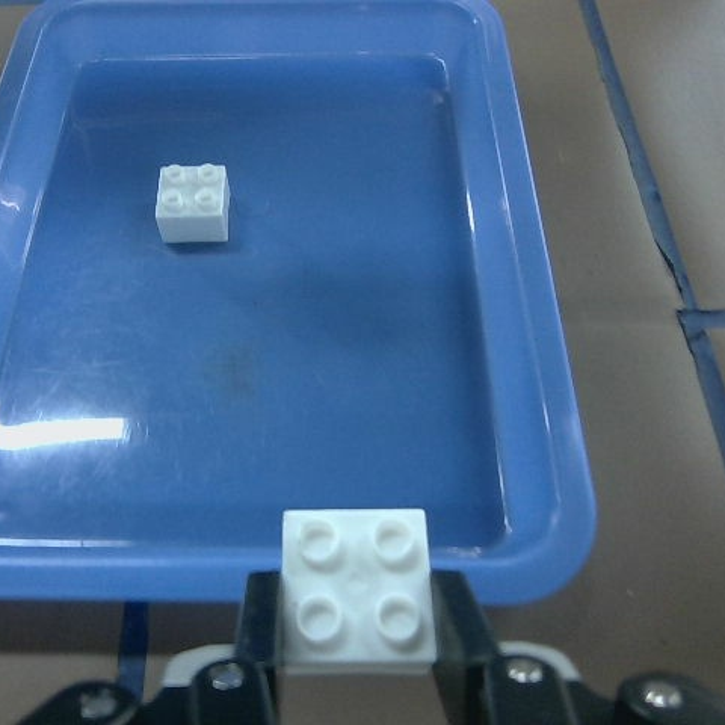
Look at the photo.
The span of the block seen at (195,192) from edge to edge is 3 cm.
From where the picture was taken, the block seen at (195,192) is about 33 cm away.
The actual distance between the blue tray seen at (121,401) and the block seen at (195,192) is close to 10 cm.
